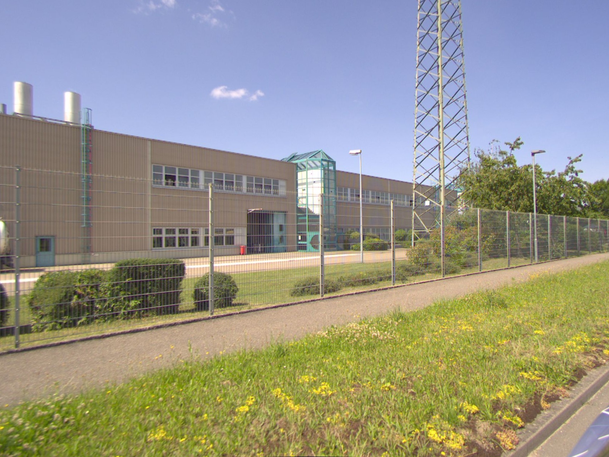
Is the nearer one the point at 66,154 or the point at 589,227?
the point at 589,227

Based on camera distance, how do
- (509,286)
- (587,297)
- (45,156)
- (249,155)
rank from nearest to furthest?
(587,297) < (509,286) < (45,156) < (249,155)

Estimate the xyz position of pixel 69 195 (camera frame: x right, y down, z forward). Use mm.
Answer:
(-17811, -2398, 28867)

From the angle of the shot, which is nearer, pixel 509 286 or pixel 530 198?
pixel 509 286

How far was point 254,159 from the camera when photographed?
40890 mm

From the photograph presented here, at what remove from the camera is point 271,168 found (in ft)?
140

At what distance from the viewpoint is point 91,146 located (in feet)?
98.2

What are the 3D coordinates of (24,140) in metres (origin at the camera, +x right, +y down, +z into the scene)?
(-19.81, -5.98, 27.02)

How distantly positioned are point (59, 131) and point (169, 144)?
8.45 metres

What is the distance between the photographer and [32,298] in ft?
26.3

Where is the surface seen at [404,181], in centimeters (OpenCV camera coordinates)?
(1641, -756, 6203)

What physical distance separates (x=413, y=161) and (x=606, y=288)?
2123 cm

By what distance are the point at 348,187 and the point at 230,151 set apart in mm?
19047

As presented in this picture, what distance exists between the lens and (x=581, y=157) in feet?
73.6

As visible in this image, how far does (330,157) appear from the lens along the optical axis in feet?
149

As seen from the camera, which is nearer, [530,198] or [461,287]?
[461,287]

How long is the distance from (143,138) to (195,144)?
4.81 meters

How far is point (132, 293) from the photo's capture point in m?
8.22

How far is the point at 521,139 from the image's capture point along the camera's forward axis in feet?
69.0

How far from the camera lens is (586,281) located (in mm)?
9416

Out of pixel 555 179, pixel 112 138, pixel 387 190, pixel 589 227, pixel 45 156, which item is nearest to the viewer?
pixel 555 179

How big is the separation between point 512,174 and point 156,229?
3143cm

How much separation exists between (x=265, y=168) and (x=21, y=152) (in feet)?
71.3
